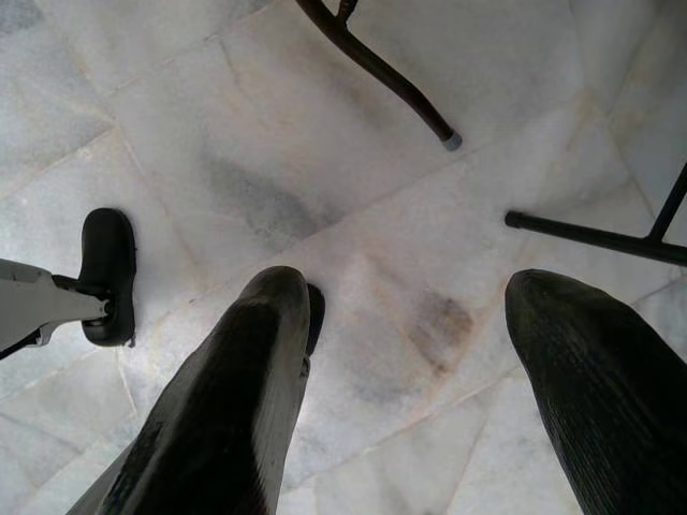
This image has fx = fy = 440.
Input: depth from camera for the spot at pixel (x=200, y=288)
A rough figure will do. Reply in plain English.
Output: The estimated depth of the spot at pixel (x=200, y=288) from the camera is 25 inches.
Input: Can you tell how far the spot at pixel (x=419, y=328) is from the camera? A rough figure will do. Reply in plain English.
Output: Relative to the camera, the spot at pixel (x=419, y=328) sits at a depth of 26 inches.
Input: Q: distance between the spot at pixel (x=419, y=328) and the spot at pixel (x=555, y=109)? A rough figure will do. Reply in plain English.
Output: The 3D distance between the spot at pixel (x=419, y=328) and the spot at pixel (x=555, y=109) comes to 15 inches.
